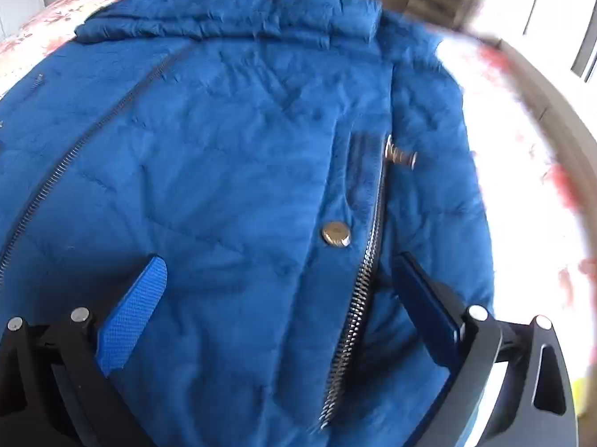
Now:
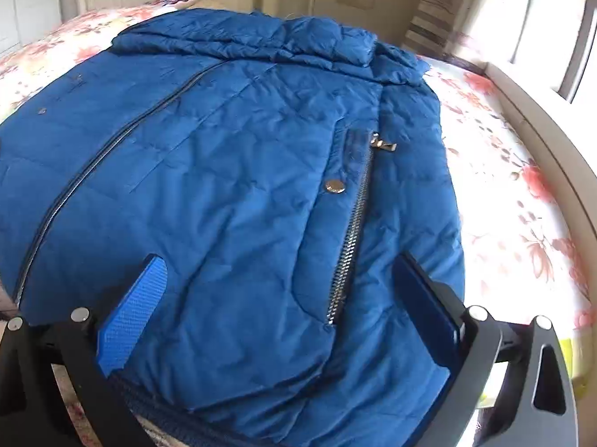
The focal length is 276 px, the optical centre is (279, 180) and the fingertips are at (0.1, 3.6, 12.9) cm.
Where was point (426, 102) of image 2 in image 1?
[448, 91]
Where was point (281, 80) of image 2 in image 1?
[265, 63]
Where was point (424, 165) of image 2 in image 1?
[453, 189]
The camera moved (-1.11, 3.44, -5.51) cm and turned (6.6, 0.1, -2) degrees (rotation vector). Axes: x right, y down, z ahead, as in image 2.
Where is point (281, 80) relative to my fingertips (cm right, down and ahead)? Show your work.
Same point in image 1: (265, 63)
Lens distortion: small
Without the rotation = (265, 63) rotated by (-6.6, -0.1, 2) degrees = (268, 98)
Shift in y = 98 - 80 = 18 px
Pixels from centre = 98 - 180 = -82 px
Depth = (focal length * move down - pixels from centre * move ahead) / shift = (276 * 3.44 - (-82) * (-5.51)) / 18 = (949.44 - 451.82) / 18 = 497.62 / 18 = 27.6 cm
Right of the camera ~ 0.1 cm
Down from the camera ~ -10.6 cm
Offset = (right, down, depth) - fingertips = (0.1, -10.6, 27.6) - (0.1, 3.6, 12.9) = (0.0, -14.2, 14.7) cm
If I closed now, would that point be between the fingertips? no
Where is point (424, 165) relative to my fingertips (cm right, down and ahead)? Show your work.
Same point in image 1: (453, 189)
Lens distortion: noticeable, but triangulation still works here
Without the rotation = (453, 189) rotated by (-6.6, -0.1, 2) degrees = (453, 227)
Shift in y = 227 - 165 = 62 px
Pixels from centre = 227 - 180 = 47 px
Depth = (focal length * move down - pixels from centre * move ahead) / shift = (276 * 3.44 - 47 * (-5.51)) / 62 = (949.44 - (-258.97)) / 62 = 1208.41 / 62 = 19.5 cm
Right of the camera ~ 11.3 cm
Down from the camera ~ -1.2 cm
Offset = (right, down, depth) - fingertips = (11.3, -1.2, 19.5) - (0.1, 3.6, 12.9) = (11.2, -4.8, 6.6) cm
If I closed now, would that point be between the fingertips? no
